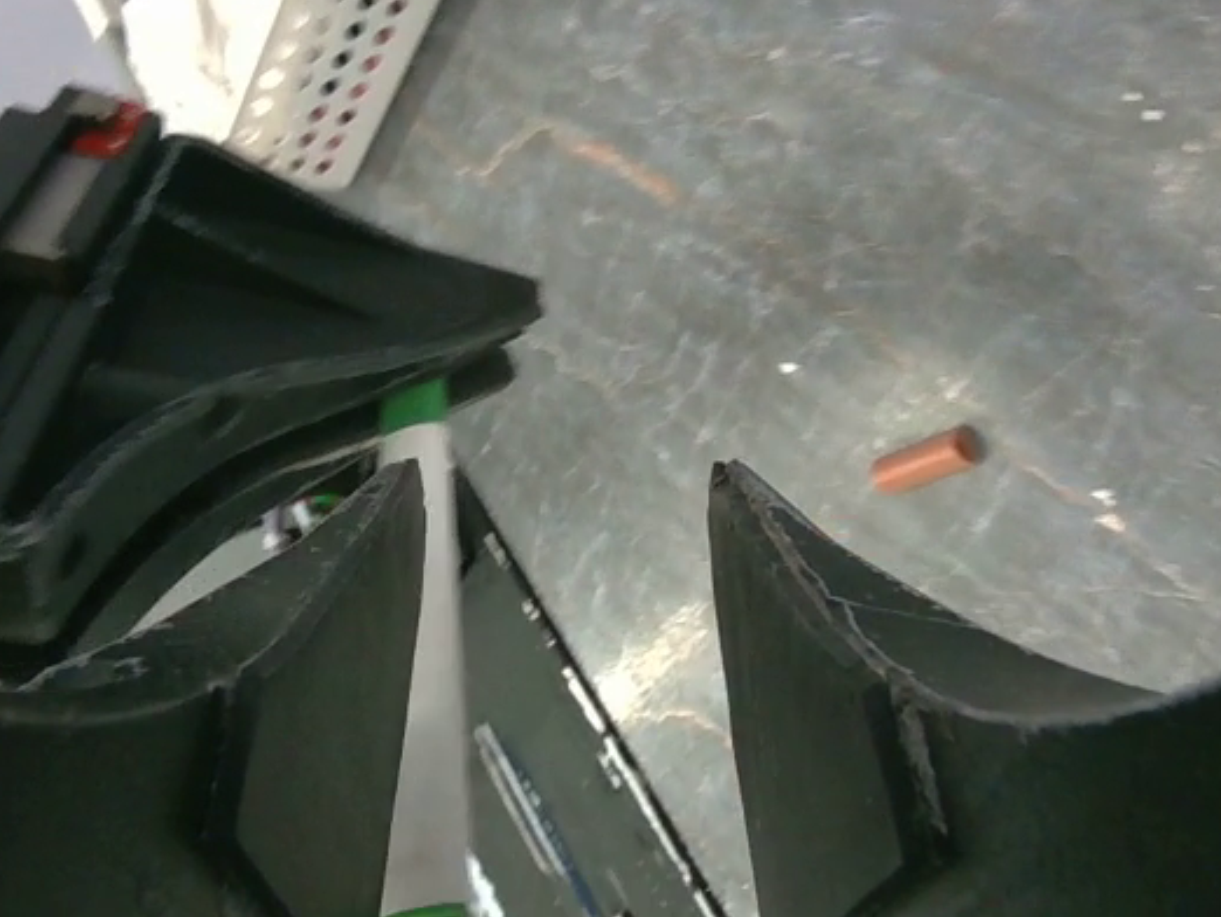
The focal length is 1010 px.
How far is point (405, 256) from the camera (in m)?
0.21
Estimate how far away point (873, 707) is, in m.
0.06
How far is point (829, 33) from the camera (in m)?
0.33
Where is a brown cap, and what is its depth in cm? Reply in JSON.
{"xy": [943, 452], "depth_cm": 30.1}
